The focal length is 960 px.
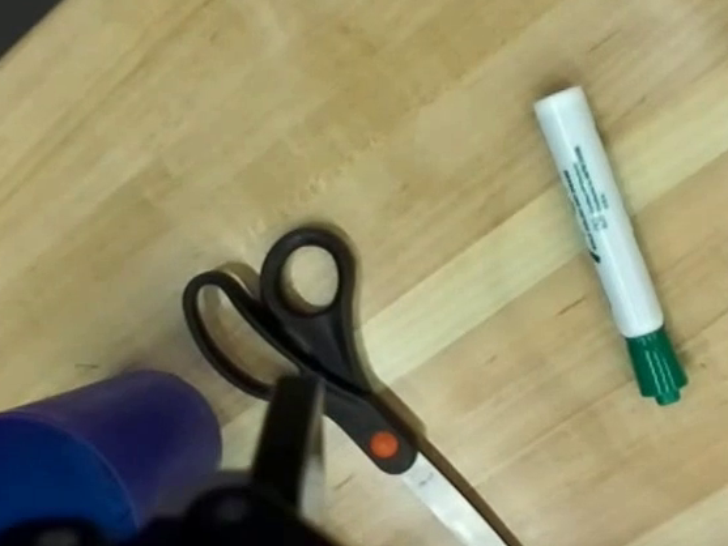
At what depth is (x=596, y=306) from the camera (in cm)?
36.0

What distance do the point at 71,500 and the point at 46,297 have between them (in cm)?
12.6

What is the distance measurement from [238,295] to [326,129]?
0.074 meters

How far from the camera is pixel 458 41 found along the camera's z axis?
0.361 m

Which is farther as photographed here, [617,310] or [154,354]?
[154,354]

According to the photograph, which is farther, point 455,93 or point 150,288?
point 150,288

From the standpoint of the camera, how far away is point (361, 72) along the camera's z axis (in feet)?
1.220

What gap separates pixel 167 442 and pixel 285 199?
0.105 metres

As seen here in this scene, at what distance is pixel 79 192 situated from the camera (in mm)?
410

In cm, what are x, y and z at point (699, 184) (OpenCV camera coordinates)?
(12.2, -3.2, 34.5)

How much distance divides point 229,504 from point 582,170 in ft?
0.826

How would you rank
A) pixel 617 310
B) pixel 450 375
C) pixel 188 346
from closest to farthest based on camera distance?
pixel 617 310 → pixel 450 375 → pixel 188 346

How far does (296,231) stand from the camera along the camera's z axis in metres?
0.380

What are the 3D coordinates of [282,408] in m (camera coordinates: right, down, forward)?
(-0.012, 0.020, 0.140)

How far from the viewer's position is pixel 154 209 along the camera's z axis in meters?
0.402

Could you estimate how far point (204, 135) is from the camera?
1.285 ft

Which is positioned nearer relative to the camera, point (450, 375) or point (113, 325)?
point (450, 375)

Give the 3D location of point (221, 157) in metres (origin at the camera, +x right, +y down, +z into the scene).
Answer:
(-0.057, -0.046, 0.391)

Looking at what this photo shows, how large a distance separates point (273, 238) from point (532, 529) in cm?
15.7

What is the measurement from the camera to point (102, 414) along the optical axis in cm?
34.3

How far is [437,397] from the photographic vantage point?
0.381m

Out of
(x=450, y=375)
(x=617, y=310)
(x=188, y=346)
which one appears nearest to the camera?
(x=617, y=310)

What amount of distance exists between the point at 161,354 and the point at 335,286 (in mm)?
84
